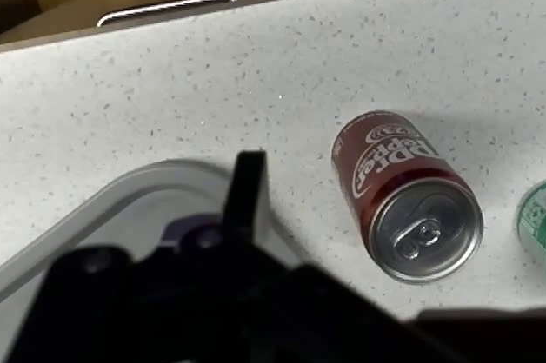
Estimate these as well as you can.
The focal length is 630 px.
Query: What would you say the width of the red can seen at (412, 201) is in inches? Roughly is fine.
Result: 2 inches
